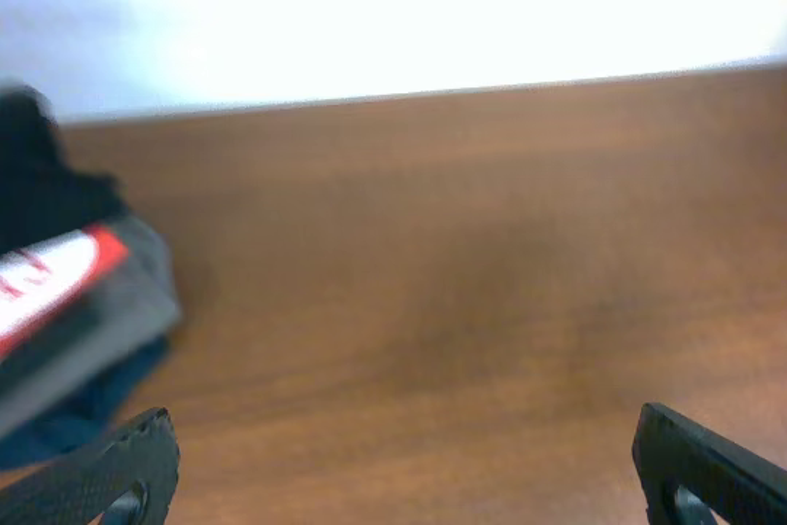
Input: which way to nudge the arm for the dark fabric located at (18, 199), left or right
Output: Left
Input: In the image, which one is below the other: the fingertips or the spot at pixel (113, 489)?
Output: The spot at pixel (113, 489)
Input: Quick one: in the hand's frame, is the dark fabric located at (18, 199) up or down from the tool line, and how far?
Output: 1.1 inches down
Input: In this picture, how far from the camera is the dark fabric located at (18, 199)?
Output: 12.5 inches
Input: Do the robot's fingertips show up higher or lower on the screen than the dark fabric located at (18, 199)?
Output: Lower
